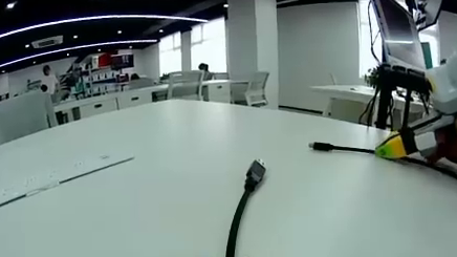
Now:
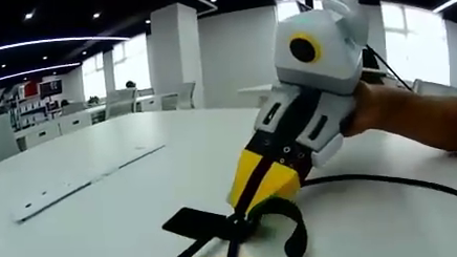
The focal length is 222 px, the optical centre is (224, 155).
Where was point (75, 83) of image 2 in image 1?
[151, 59]
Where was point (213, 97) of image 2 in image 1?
[286, 89]
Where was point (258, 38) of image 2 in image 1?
[339, 34]
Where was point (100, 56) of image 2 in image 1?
[177, 35]
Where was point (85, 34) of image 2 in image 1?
[159, 12]
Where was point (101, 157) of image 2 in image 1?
[72, 160]
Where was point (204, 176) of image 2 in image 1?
[95, 239]
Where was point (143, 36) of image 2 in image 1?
[221, 19]
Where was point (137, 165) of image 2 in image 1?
[78, 184]
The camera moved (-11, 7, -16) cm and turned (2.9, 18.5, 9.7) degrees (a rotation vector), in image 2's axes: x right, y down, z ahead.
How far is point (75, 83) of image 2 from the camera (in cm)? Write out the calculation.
Match in image 1: (151, 59)
Lens distortion: too large to triangulate
Depth by eye ≈ 570.9 cm
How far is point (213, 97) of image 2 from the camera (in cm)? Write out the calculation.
Match in image 1: (286, 89)
Lens distortion: too large to triangulate
Depth by eye ≈ 553.0 cm
